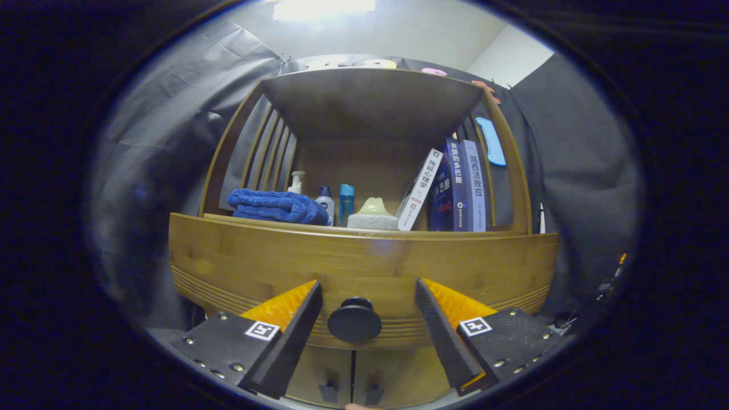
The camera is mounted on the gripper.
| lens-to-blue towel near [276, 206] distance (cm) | 28.3 |
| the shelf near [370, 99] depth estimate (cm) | 40.7 |
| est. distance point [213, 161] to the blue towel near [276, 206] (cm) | 16.2 |
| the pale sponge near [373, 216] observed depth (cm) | 25.0 |
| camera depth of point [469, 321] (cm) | 7.1 |
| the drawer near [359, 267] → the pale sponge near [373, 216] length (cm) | 8.7 |
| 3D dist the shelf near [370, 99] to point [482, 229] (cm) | 45.7 |
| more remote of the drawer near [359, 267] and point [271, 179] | point [271, 179] |
